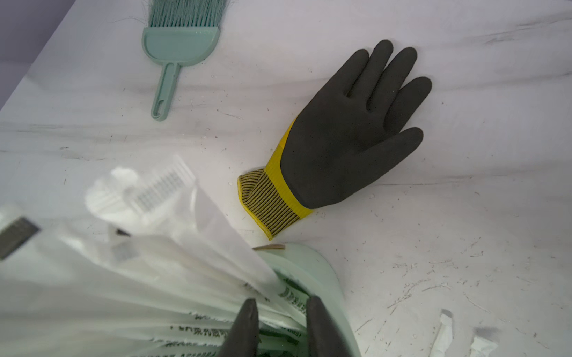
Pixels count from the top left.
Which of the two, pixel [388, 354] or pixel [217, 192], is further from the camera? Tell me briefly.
Farther: pixel [217, 192]
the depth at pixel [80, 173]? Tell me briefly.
Pixel [80, 173] sits about 31.8 cm away.
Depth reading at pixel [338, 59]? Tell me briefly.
28.8 cm from the camera.
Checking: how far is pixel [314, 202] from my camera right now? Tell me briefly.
Pixel [314, 202] sits about 24.1 cm away.
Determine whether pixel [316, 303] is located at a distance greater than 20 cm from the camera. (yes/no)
no
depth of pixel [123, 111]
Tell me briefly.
I'd say 32.7 cm.
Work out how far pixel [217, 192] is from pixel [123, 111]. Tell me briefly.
The distance is about 18.9 cm.
